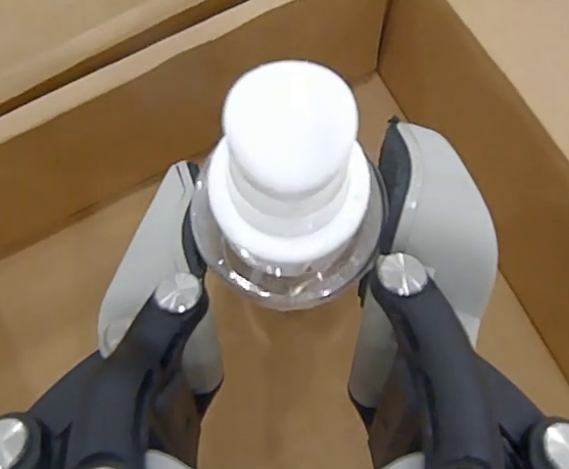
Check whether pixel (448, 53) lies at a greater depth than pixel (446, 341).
Yes
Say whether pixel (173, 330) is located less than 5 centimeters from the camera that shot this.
No
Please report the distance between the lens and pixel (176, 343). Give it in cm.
8.4 centimeters
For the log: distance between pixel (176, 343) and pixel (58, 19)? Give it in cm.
20.3 centimeters
